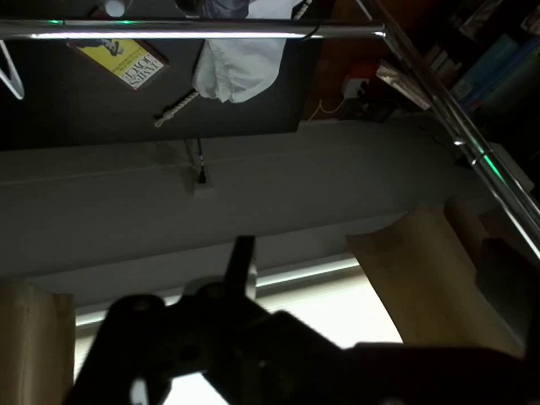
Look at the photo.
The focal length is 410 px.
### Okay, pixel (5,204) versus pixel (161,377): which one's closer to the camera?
Pixel (161,377)

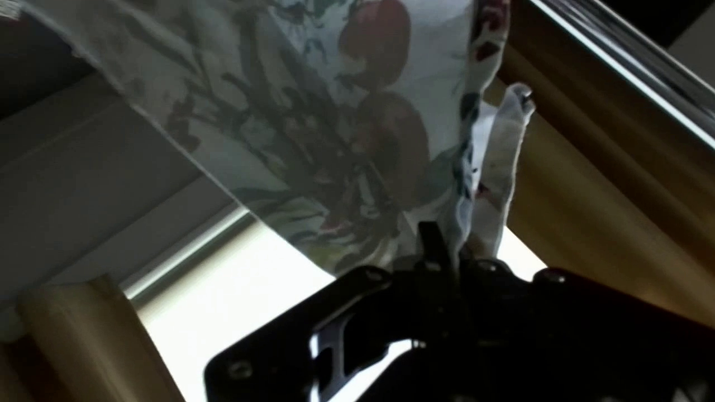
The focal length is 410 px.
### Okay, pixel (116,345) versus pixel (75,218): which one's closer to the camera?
Pixel (116,345)

